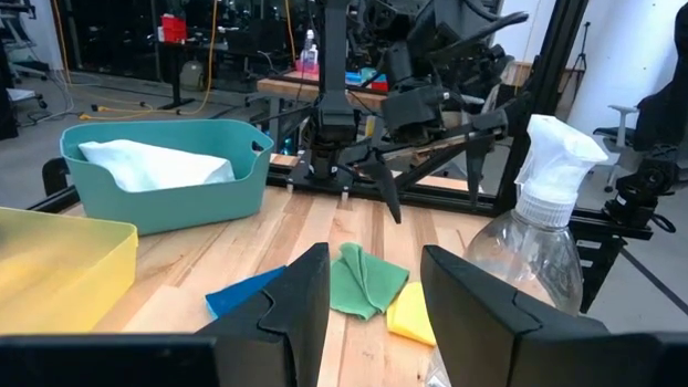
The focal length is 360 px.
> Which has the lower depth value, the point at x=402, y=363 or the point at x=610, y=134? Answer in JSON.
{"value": "point at x=402, y=363"}
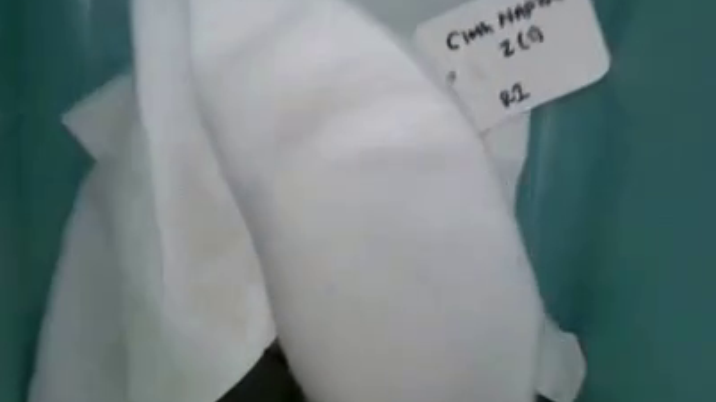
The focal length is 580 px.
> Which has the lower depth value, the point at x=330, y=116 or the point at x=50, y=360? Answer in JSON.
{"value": "point at x=330, y=116"}
